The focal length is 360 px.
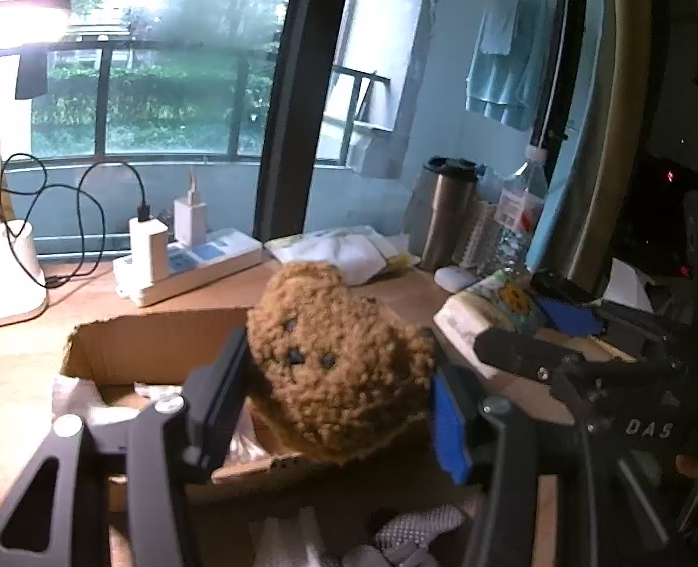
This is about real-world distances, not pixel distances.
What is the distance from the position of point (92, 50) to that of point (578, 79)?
1.279m

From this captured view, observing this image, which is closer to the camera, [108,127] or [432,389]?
[432,389]

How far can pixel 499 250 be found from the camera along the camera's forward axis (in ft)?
1.631

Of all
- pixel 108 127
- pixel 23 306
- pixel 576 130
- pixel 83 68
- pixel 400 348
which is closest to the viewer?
pixel 400 348

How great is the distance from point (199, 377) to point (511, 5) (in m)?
1.940

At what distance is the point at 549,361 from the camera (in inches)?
5.37

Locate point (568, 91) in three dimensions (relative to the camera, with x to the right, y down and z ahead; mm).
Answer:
(700, -571, 852)

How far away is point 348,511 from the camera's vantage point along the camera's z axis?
208mm

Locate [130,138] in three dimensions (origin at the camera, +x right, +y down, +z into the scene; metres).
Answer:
(-0.329, -0.212, 0.437)

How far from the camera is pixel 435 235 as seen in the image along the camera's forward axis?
527 millimetres

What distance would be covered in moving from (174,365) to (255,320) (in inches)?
7.38

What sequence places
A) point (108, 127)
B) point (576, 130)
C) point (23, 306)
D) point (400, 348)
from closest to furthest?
point (400, 348)
point (23, 306)
point (108, 127)
point (576, 130)

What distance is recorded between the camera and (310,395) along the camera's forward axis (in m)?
0.094

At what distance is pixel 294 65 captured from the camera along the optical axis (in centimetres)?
46.0

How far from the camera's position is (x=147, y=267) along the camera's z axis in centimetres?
33.0

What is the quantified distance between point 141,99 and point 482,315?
20.71 inches

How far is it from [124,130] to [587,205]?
3.336 ft

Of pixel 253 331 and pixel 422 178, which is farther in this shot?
pixel 422 178

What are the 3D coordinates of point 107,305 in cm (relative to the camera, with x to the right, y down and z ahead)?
(-25.6, 3.0, 32.2)

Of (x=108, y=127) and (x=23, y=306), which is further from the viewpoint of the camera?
(x=108, y=127)

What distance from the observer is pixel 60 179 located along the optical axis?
397 mm

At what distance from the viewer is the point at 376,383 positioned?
0.308ft

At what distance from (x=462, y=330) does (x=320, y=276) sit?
89 millimetres
